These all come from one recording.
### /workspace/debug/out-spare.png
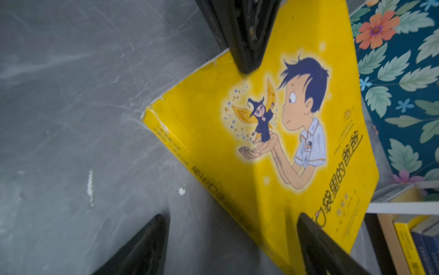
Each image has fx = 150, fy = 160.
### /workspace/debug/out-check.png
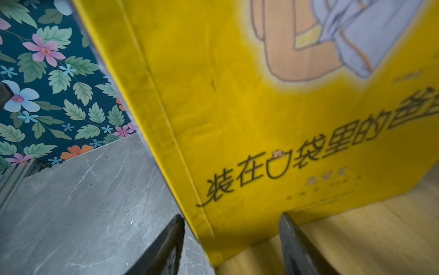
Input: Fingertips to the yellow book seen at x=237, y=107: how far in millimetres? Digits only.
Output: 72
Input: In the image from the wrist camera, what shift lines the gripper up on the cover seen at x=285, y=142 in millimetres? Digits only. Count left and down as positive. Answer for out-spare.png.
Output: (-45, -26)
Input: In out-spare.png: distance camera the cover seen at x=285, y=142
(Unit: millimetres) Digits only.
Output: 121
